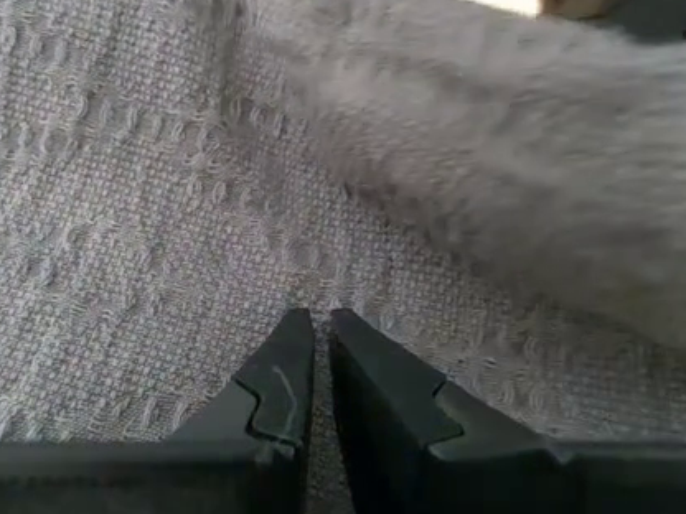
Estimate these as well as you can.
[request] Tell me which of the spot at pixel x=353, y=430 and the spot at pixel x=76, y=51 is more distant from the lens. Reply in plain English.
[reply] Looks like the spot at pixel x=76, y=51.
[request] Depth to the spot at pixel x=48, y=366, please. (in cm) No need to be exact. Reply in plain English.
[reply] 10 centimetres or so.
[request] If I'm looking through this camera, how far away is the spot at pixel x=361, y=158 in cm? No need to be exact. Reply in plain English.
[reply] Looks like 12 centimetres.
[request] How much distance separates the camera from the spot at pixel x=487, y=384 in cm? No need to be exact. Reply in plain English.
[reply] I'd estimate 11 centimetres.
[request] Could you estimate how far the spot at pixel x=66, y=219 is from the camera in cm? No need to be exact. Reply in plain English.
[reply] I'd say 11 centimetres.
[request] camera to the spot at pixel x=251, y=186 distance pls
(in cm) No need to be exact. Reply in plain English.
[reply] The depth is 11 centimetres.
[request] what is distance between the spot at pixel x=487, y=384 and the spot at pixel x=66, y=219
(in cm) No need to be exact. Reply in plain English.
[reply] Somewhere around 9 centimetres.
